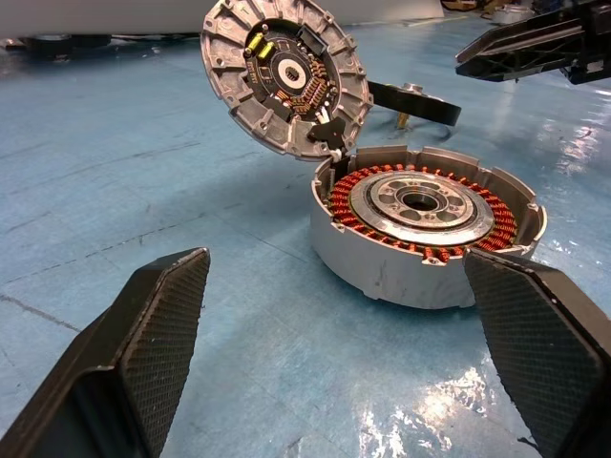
I need the actual distance from the surface at (551, 284) to the housing @ (425, 223), not the on-screen one. Answer in a sentence.

Going straight from the surface at (551, 284) to the housing @ (425, 223) covers 7.2 cm.

What depth does the camera see the surface at (227, 176) at? Answer in a sentence.

The surface at (227, 176) sits 23.0 cm from the camera.

At what distance from the camera does the housing @ (425, 223) appear? Answer in a sentence.

The distance from the camera to the housing @ (425, 223) is 14.4 cm.

what is distance between the surface at (419, 139) and the surface at (364, 160)
Answer in a sentence.

The surface at (419, 139) and the surface at (364, 160) are 12.3 cm apart.

how much farther is the surface at (295, 177) compared to the surface at (364, 160)
Answer in a sentence.

The range offset of the surface at (295, 177) beyond the surface at (364, 160) is 4.0 cm.

